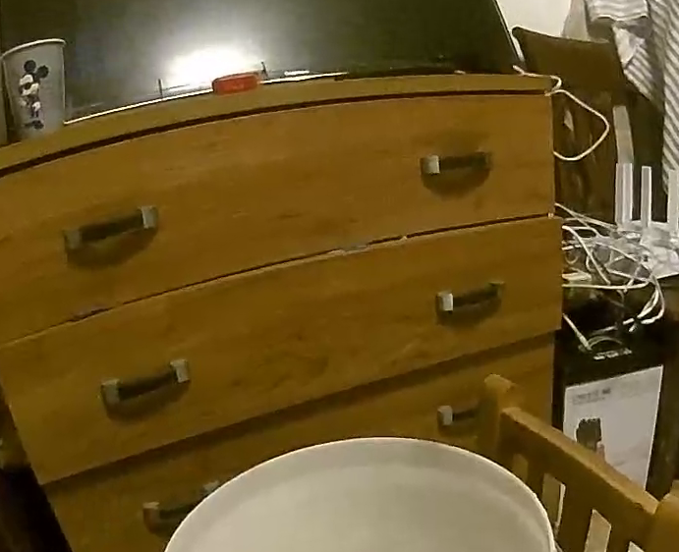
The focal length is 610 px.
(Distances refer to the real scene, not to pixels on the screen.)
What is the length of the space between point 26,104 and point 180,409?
45.6 cm

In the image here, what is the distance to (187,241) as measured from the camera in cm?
69.2

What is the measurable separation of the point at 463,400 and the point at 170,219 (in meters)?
0.504

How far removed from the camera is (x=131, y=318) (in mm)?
678

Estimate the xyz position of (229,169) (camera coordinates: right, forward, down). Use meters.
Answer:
(-0.128, 0.696, -0.128)

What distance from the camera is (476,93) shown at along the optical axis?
0.794m

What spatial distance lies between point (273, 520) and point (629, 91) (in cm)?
136.5

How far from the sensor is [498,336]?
878 mm

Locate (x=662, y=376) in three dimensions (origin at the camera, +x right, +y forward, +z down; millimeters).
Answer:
(603, 1009, 164)

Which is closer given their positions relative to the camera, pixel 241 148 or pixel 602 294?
pixel 241 148

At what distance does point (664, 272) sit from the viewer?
42.91 inches

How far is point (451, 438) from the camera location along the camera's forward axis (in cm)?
89.5

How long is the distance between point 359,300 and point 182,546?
1.529 feet

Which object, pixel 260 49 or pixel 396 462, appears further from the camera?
pixel 260 49

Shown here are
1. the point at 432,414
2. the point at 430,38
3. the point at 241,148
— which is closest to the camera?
the point at 241,148

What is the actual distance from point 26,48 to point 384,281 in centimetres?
57.8

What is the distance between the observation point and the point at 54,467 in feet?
2.191

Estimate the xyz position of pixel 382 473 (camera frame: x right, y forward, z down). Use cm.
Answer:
(3.3, 44.7, 15.2)

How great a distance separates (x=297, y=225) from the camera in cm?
74.0

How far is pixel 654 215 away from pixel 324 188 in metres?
0.874

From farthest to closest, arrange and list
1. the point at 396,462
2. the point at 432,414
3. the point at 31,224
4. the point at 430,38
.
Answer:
the point at 430,38 > the point at 432,414 > the point at 31,224 > the point at 396,462

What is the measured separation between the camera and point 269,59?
920mm

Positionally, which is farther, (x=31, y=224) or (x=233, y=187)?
(x=233, y=187)
